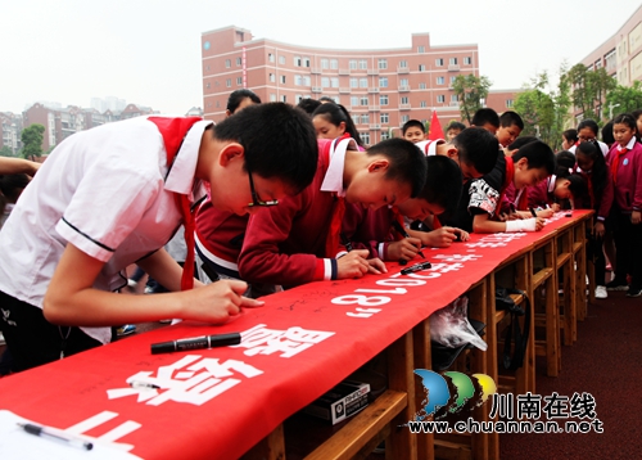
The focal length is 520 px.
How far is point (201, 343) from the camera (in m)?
0.92
